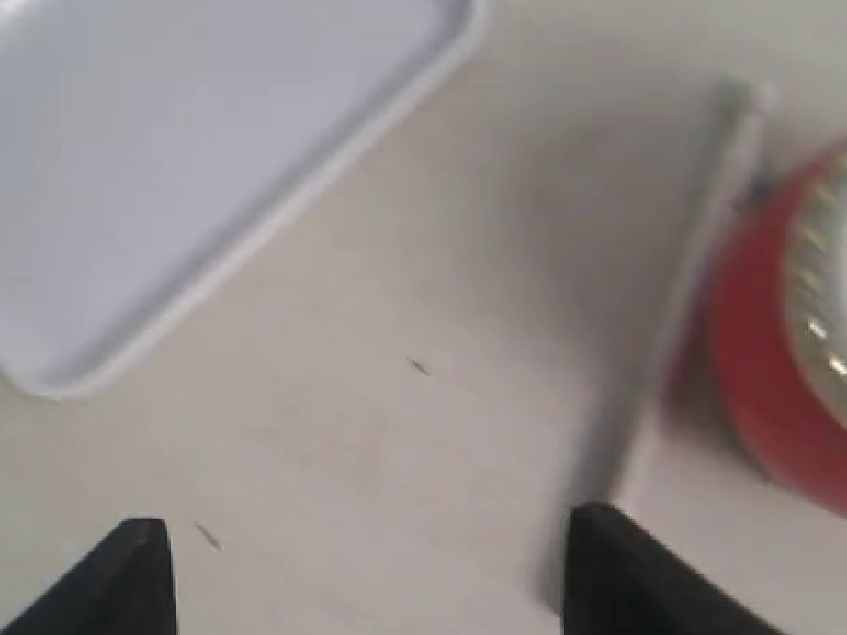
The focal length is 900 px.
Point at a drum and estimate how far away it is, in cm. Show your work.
Pixel: (827, 281)
Edge pixels: (824, 155), (824, 503)
Apparent size = 503 − 155 = 348 px
True size ≈ 10.5 cm
Distance = focal length × true size / apparent size = 900 × 10.5 / 348 = 27.2 cm
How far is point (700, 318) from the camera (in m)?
0.35
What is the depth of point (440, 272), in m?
0.37
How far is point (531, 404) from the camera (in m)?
0.35
